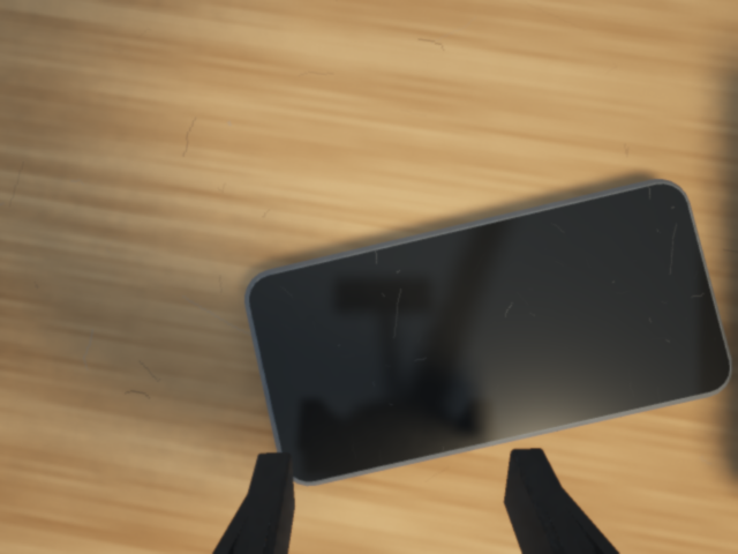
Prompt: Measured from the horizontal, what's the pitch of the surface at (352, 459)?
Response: 0 degrees

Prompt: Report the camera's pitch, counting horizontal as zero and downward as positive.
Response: 87 degrees

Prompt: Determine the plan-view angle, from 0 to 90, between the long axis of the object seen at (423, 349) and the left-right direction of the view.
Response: 13 degrees

